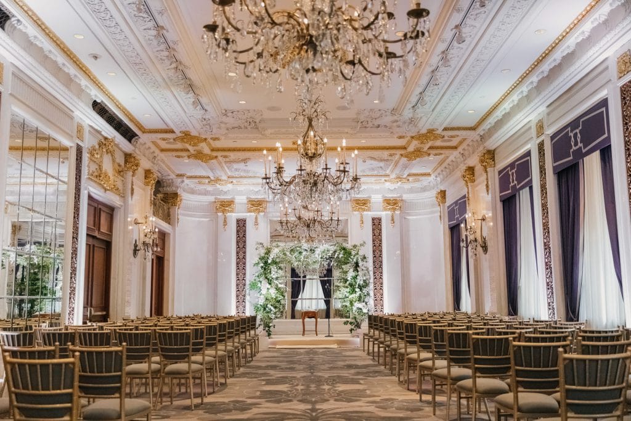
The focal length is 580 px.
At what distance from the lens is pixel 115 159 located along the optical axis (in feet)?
34.7

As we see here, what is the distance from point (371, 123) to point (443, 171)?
4459mm

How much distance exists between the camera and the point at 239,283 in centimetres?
1647

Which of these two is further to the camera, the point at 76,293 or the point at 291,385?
the point at 76,293

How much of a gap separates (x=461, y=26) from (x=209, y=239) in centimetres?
1136

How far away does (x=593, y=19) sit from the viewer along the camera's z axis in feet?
21.5

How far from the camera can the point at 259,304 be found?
50.8ft

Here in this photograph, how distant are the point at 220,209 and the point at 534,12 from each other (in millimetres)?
11810

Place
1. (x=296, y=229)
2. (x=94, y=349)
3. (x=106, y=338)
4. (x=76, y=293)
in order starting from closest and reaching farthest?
(x=94, y=349)
(x=106, y=338)
(x=76, y=293)
(x=296, y=229)

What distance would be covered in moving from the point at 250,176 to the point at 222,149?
2808mm

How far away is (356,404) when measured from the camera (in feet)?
19.0

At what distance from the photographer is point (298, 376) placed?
307 inches

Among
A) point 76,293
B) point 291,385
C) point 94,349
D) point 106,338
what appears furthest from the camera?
point 76,293

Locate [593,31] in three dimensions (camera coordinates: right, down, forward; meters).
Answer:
(3.24, -2.09, 6.78)

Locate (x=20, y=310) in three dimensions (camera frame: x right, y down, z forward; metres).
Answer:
(-3.42, 1.16, 6.75)

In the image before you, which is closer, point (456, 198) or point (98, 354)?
point (98, 354)

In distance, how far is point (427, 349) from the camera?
6516 millimetres

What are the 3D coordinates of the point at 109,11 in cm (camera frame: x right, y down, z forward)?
(-225, -218, 638)

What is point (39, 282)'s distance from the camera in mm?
7324

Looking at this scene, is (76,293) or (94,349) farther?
(76,293)

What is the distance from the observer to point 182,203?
53.2 ft

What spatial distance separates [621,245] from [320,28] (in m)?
4.30

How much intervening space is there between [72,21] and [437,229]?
1206cm
